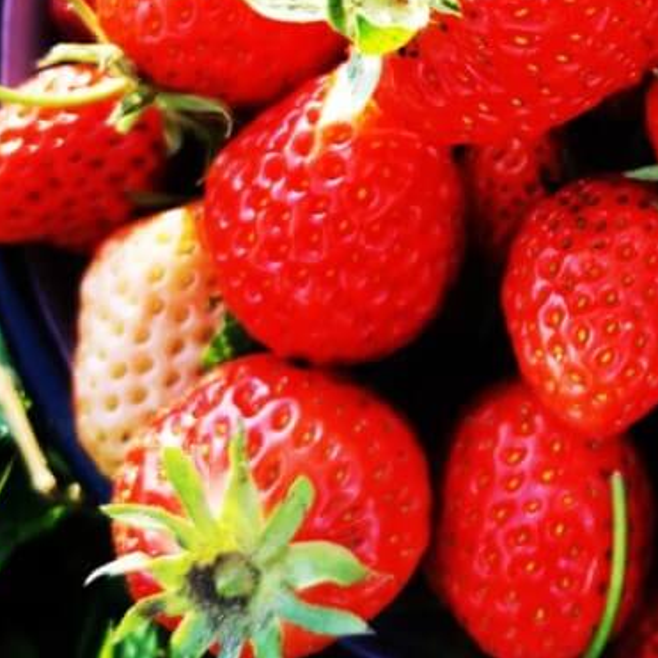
A straight line from the point at (158, 82) to the strawberry calyx at (233, 573) would be 5 centimeters long.
Relative to the camera, the strawberry at (266, 518) sits at a depth of 27 centimeters.
The distance between the lens and the strawberry calyx at (233, 573) is 27 centimeters.
